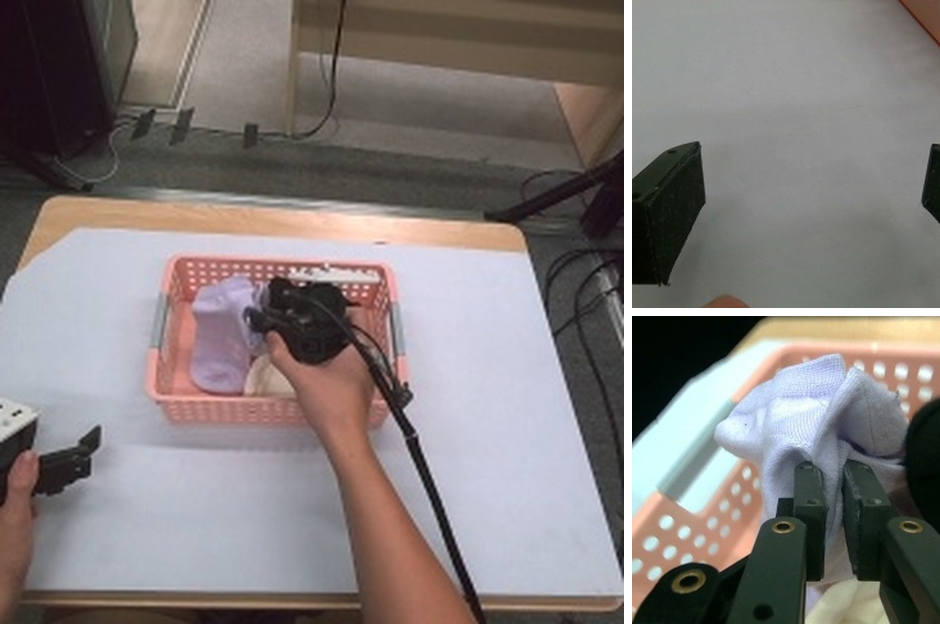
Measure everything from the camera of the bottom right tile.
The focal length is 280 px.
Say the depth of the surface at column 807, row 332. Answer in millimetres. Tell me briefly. 421 mm from the camera.
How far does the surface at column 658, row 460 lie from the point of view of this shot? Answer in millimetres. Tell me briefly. Close to 372 mm.
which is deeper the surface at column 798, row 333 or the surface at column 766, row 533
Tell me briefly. The surface at column 798, row 333 is the more distant one.
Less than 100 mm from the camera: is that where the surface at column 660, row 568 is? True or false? false
